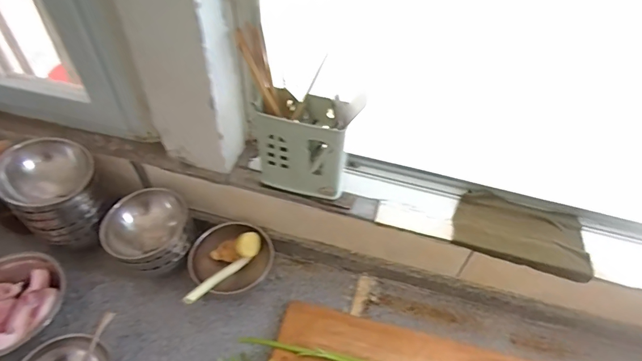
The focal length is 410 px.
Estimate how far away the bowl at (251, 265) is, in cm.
74.2
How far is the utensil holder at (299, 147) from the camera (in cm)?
66.2
